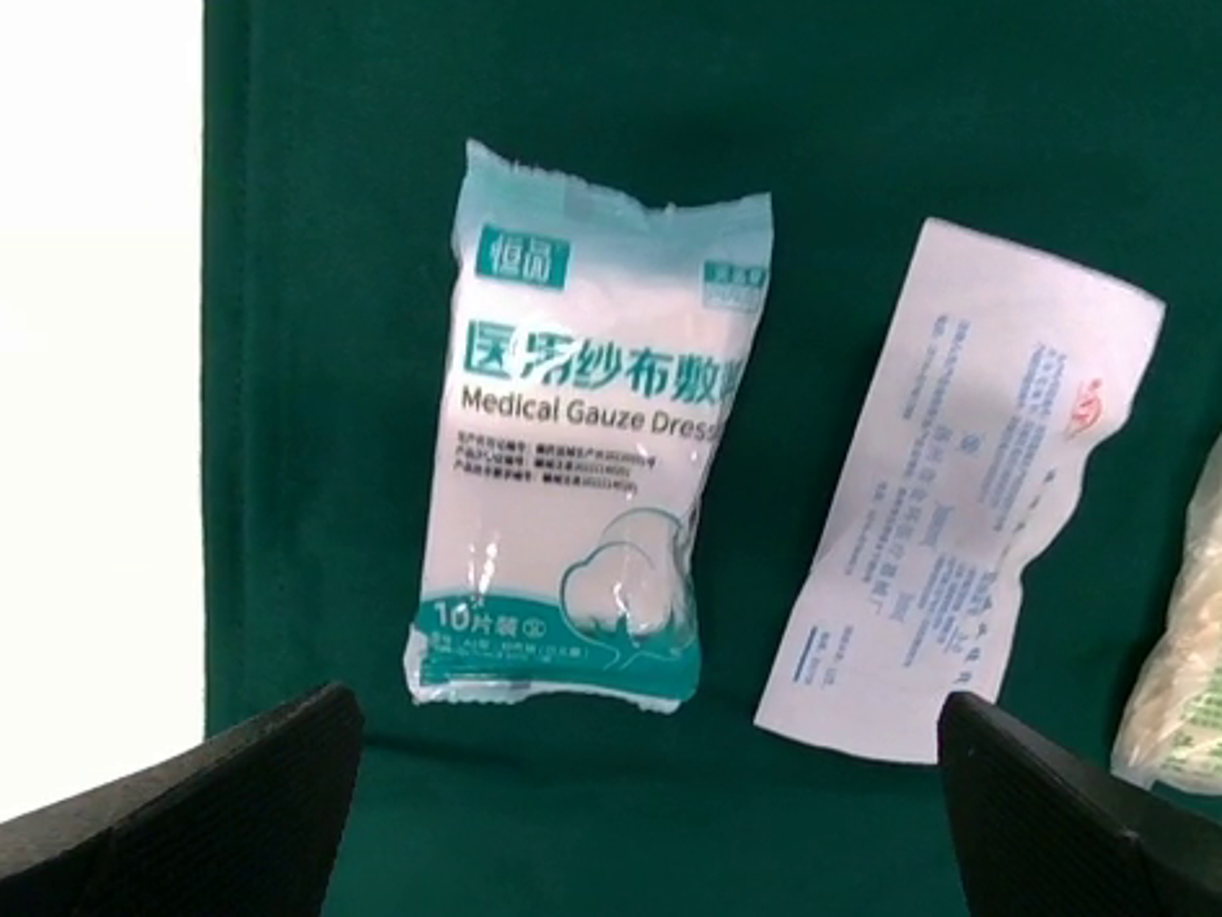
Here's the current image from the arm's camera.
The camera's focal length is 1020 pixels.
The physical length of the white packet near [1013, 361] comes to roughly 0.115 m.
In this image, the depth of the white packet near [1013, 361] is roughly 0.202 m.
